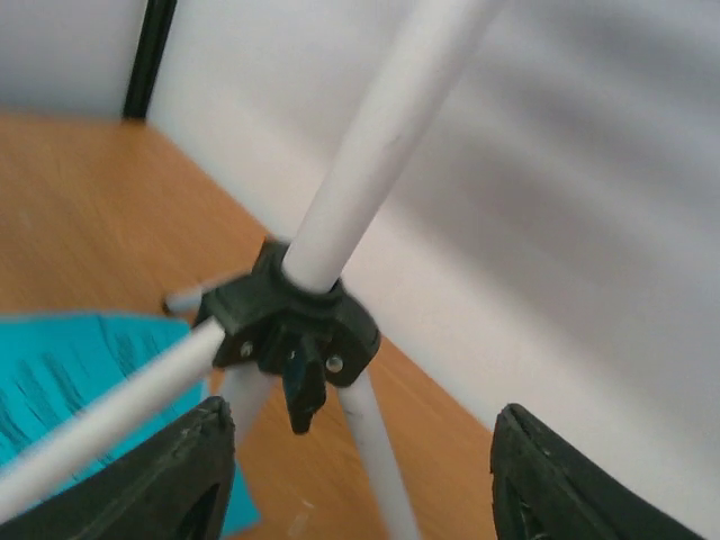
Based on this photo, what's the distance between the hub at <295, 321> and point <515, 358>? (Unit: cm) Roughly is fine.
about 42 centimetres

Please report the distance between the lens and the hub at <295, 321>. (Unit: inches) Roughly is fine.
about 6 inches

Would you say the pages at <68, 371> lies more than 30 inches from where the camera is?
no

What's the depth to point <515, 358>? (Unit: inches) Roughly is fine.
about 20 inches

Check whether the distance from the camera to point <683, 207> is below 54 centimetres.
yes

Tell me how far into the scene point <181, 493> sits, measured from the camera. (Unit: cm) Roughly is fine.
about 8 centimetres

